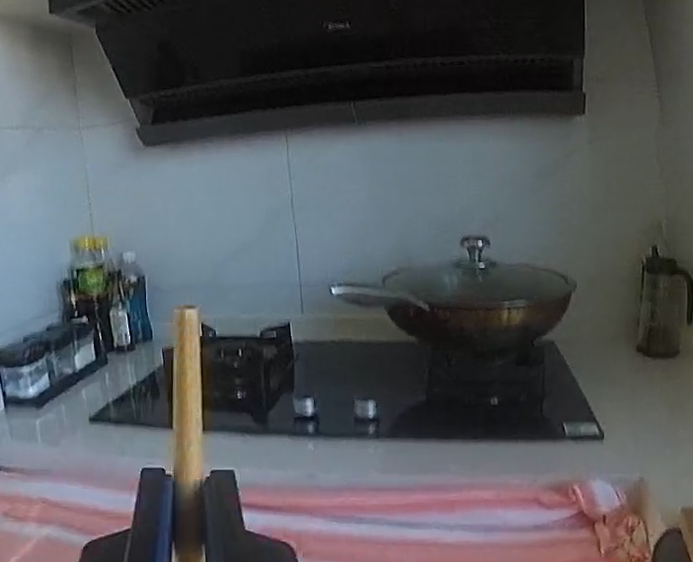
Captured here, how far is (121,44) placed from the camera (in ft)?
3.35

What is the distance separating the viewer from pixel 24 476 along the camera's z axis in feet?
2.42

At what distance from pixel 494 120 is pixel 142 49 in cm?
68.4

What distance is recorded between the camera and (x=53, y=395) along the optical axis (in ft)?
3.12

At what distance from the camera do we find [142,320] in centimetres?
127.5

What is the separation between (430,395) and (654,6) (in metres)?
0.86

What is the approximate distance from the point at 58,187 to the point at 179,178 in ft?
0.86

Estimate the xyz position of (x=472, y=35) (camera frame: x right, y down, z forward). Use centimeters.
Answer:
(23.7, -41.8, 98.3)

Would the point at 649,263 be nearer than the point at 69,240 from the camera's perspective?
Yes

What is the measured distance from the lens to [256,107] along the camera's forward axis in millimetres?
1123

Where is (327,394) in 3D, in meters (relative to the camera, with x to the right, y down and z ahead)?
(-0.028, 0.176, 0.938)

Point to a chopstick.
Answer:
[190,392]

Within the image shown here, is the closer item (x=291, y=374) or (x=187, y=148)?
(x=291, y=374)

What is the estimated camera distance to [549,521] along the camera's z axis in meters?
0.63

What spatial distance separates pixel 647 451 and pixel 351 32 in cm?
79.4

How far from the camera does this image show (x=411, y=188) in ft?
3.96

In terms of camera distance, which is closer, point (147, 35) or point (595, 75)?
point (147, 35)

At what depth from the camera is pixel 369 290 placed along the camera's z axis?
2.353 feet
